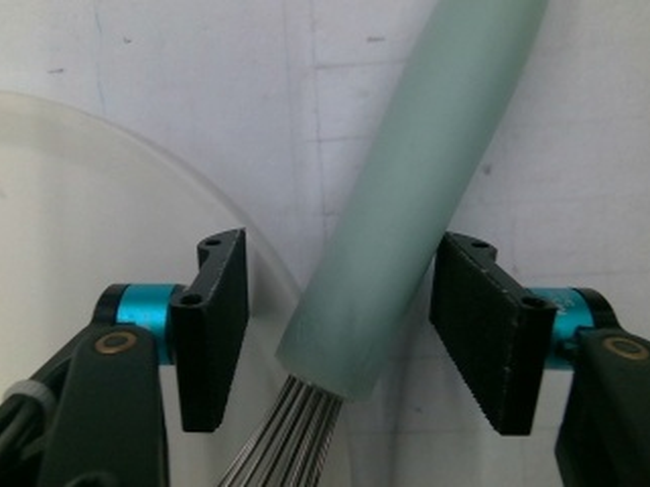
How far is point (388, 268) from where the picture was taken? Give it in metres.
0.094 m.
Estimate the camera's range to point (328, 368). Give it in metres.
It's 0.088 m away.
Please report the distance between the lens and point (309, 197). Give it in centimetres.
About 11.9 cm from the camera.
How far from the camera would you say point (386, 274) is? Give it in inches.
The depth is 3.7 in.
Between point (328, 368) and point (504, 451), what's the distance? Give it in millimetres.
I get 64 mm.
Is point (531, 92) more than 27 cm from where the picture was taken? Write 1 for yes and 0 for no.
0
